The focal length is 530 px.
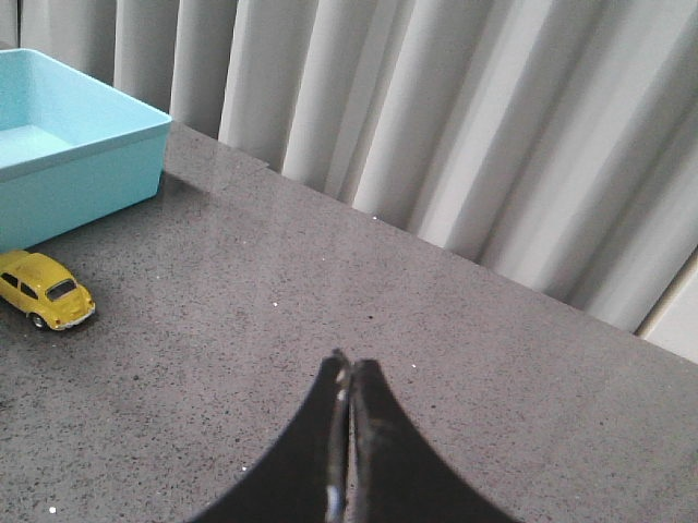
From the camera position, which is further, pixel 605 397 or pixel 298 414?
pixel 605 397

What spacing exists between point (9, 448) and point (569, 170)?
617 millimetres

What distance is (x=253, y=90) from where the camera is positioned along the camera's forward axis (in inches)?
30.65

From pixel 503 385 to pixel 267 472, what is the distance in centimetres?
50.9

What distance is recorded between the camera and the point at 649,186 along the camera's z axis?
25.22 inches

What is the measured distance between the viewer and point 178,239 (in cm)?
60.5

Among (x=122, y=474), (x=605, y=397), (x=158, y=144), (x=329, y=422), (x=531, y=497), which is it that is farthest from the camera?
(x=158, y=144)

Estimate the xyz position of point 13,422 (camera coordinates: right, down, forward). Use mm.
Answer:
(-240, 122, 380)

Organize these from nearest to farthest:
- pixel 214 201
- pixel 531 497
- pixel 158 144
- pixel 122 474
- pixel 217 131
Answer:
pixel 122 474
pixel 531 497
pixel 158 144
pixel 214 201
pixel 217 131

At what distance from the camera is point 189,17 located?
0.778 m

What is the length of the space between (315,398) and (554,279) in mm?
672

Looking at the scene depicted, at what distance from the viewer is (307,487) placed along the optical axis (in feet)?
0.224

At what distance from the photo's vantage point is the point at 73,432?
38.5cm

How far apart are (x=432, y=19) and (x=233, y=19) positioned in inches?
12.59

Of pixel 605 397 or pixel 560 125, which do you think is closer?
pixel 605 397

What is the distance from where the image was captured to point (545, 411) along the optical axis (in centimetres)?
52.6

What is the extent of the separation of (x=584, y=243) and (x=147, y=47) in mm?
711

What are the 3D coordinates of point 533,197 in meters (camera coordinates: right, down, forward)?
(0.235, -0.068, 0.697)

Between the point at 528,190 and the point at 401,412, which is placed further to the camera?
the point at 528,190

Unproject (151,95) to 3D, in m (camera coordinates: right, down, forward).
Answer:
(-0.335, -0.257, 0.891)

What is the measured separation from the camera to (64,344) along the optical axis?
0.448 m

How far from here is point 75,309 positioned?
0.455m

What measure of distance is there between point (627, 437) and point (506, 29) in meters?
0.453
